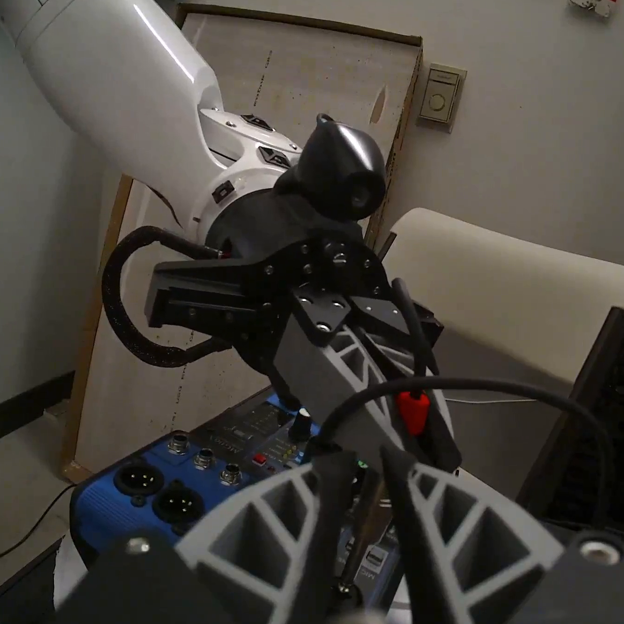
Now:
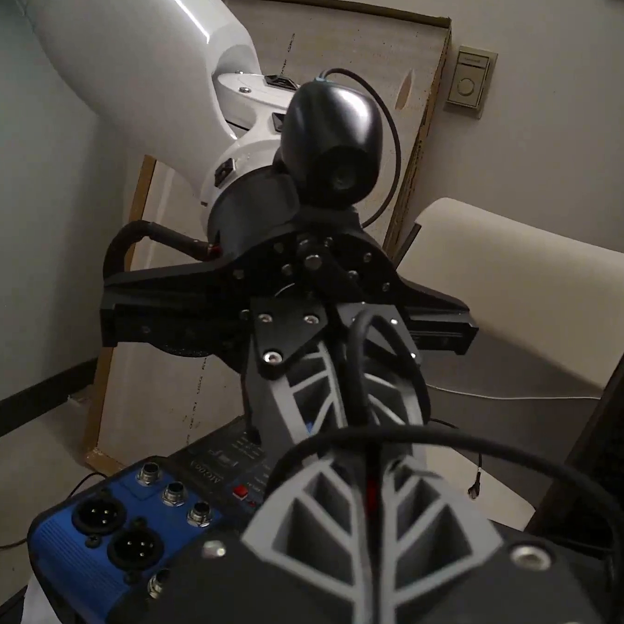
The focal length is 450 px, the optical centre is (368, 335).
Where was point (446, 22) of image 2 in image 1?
[418, 40]
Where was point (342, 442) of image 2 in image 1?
moved
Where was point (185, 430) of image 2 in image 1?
hidden
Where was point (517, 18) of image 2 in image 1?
[485, 37]
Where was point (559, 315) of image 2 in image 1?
[529, 316]
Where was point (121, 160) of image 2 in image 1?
[99, 173]
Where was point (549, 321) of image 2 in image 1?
[520, 323]
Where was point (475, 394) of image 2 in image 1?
[451, 399]
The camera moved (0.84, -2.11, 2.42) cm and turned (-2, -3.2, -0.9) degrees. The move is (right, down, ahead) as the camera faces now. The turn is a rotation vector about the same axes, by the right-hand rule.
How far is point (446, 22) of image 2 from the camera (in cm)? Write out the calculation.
Same point in image 1: (418, 40)
Lens distortion: too large to triangulate
Depth ≈ 86.0 cm
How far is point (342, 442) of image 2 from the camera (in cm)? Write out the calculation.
Same point in image 1: it moved, so can't triangulate
Depth ≈ 11.1 cm
